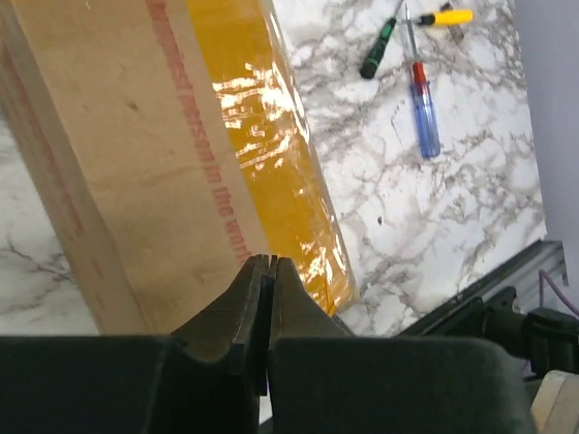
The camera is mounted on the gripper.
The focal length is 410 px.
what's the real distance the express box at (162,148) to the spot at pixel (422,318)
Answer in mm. ~438 mm
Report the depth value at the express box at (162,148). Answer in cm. ~17.9 cm
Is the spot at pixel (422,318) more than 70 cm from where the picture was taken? no
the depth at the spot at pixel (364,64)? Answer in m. ~0.453 m
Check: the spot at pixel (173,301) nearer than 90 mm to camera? no
